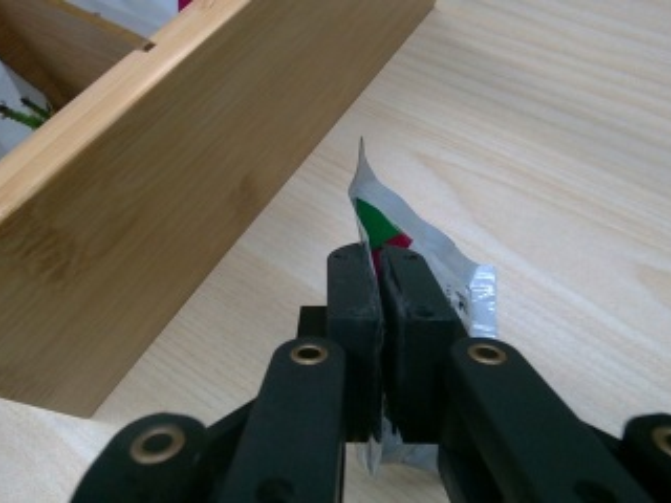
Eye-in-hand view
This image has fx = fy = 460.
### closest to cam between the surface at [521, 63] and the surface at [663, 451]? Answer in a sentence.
Looking at the surface at [521, 63] and the surface at [663, 451], what sits nearer the lens is the surface at [663, 451].

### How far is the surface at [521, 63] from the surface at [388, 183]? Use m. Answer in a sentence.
The actual distance between the surface at [521, 63] and the surface at [388, 183] is close to 0.089 meters.

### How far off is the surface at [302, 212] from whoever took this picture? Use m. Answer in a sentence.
The camera's distance to the surface at [302, 212] comes out to 0.168 meters.

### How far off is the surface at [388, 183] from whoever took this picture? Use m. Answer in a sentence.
The camera sees the surface at [388, 183] at a depth of 0.173 meters.

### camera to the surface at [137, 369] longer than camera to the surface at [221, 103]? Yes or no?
Yes

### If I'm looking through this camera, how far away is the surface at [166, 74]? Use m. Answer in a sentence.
The surface at [166, 74] is at a depth of 0.100 meters.

